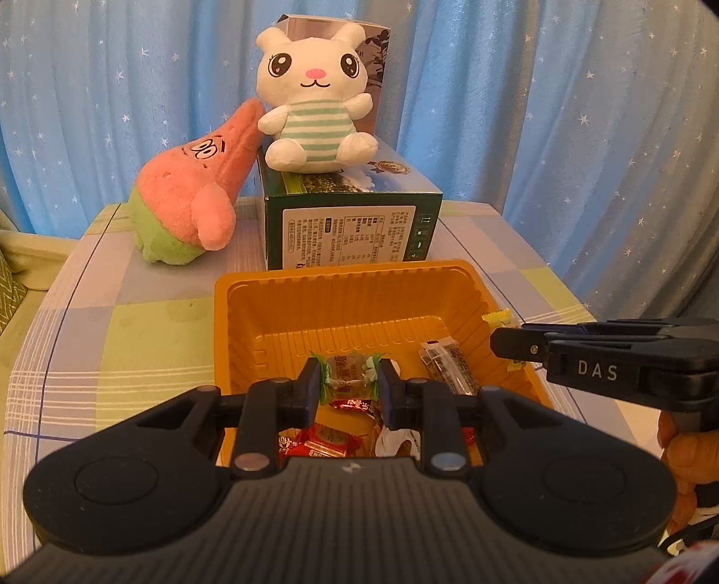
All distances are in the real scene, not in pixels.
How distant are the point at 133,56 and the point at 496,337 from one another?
78.8 centimetres

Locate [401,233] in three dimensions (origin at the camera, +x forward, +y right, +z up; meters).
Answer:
(0.399, 0.060, 0.060)

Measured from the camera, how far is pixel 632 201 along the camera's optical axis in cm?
70.1

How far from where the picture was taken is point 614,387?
10.0cm

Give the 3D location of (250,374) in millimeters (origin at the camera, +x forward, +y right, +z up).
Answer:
(292, -91, -83)

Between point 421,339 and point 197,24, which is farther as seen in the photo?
point 197,24

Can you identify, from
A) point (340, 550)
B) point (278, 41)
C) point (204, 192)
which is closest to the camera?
point (340, 550)

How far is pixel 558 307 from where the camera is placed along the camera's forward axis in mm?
452

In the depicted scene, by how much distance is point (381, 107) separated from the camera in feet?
1.769

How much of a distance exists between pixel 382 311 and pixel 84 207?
38.44 inches

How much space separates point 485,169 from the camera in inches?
26.18

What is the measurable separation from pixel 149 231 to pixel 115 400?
0.208m

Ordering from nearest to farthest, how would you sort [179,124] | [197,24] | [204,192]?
1. [204,192]
2. [197,24]
3. [179,124]

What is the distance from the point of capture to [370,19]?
17.38 inches

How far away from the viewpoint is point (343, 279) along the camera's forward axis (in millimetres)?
331

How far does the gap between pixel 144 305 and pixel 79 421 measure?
16.4 centimetres

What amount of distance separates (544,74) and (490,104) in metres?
0.156

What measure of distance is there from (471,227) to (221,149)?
1.468 ft

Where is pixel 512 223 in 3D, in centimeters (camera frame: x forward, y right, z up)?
(83.0, 43.8, 16.6)

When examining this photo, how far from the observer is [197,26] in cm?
47.9

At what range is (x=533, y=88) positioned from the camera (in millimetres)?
545

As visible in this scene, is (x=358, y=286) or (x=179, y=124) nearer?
(x=358, y=286)
